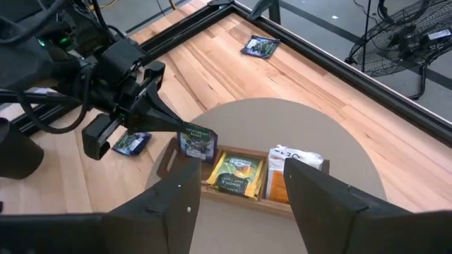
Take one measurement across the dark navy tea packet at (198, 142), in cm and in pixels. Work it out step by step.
Physical size ≈ 6.2 cm
Endpoints: (178, 135), (216, 148)
Size in the image = √((216 - 178)² + (148 - 135)²) = 40 px
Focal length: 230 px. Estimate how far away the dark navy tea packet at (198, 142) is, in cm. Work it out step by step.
Distance from the camera = focal length × physical size / size in the image = 230 × 6.2 / 40 = 35.6 cm
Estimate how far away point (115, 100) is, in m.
0.298
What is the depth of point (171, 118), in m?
0.329
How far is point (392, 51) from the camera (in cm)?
114.4
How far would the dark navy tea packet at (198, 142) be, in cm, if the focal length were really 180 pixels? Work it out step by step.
Distance from the camera = focal length × physical size / size in the image = 180 × 6.2 / 40 = 27.9 cm
